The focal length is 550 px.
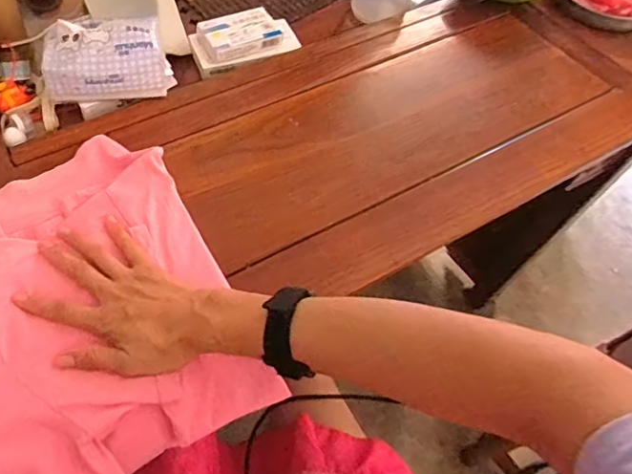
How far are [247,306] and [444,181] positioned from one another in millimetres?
323

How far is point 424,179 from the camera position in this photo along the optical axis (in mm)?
659

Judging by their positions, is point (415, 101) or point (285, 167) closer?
point (285, 167)

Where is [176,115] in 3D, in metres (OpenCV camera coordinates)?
(-0.166, -0.144, 0.627)

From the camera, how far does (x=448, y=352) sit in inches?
15.17

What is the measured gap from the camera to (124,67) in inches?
23.22

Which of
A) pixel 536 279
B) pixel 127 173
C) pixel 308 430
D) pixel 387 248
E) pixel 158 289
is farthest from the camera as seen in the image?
pixel 536 279

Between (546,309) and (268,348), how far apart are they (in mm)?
1282

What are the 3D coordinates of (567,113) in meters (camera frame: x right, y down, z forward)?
(0.304, -0.157, 0.735)

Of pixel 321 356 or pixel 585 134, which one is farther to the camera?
pixel 585 134

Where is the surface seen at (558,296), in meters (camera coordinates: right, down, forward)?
(0.599, 0.140, 1.567)

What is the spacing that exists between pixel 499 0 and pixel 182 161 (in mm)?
558

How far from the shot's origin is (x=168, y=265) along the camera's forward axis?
50.6cm

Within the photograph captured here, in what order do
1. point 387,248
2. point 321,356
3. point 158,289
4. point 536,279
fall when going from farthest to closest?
point 536,279, point 387,248, point 158,289, point 321,356

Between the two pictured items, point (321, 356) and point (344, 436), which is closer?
point (321, 356)

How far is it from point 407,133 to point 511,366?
0.374 meters

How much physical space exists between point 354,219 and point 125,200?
0.244 meters

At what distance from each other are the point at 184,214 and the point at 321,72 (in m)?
0.298

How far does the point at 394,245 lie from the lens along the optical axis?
599mm

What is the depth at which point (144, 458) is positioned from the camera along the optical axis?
0.460m

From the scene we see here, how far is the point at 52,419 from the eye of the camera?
42.2cm

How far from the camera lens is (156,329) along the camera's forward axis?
17.61 inches

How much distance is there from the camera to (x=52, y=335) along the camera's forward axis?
45.5 cm
